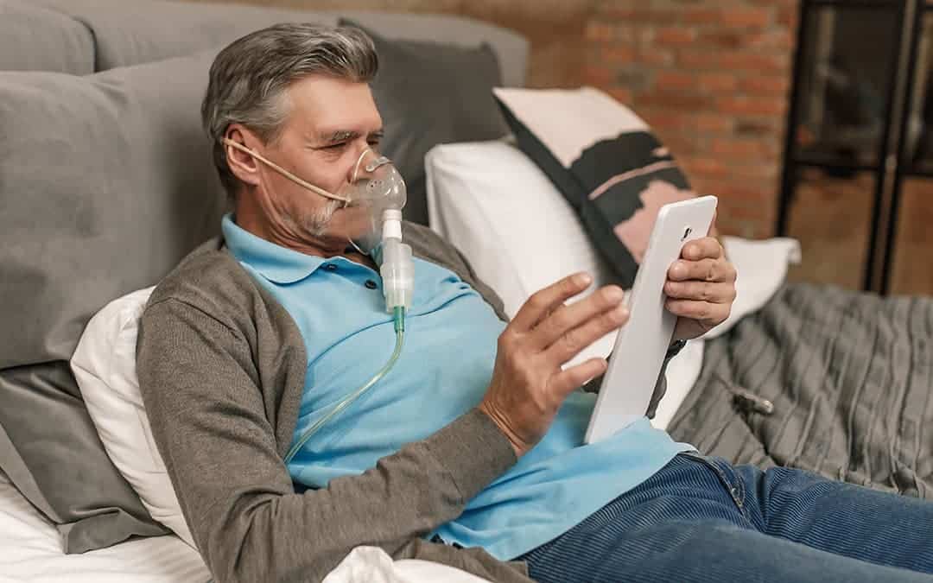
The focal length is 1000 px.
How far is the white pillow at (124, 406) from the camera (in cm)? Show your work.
Edge pixels: (150, 287), (192, 548)
Real size ≈ 30.8 cm
Apparent size = √((192 − 150)² + (548 − 287)²) = 264 px
Distance from the camera = focal length × real size ÷ apparent size = 1000 × 30.8 ÷ 264 = 116.7 cm
